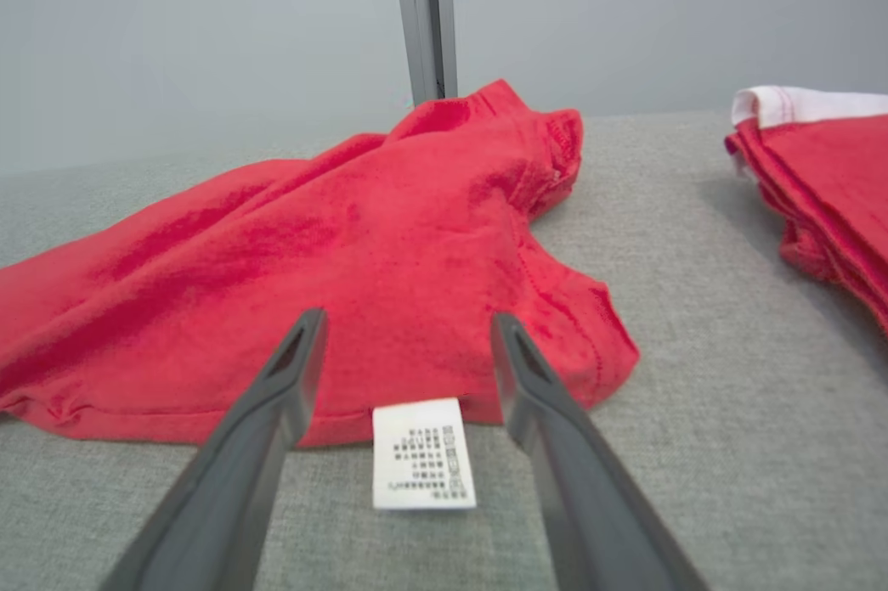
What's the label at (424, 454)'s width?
It's about 1.0 in across.

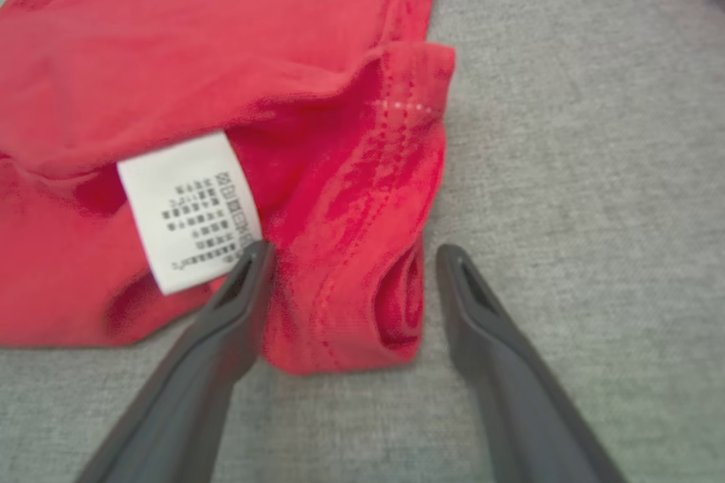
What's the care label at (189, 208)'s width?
It's about 1.0 in across.

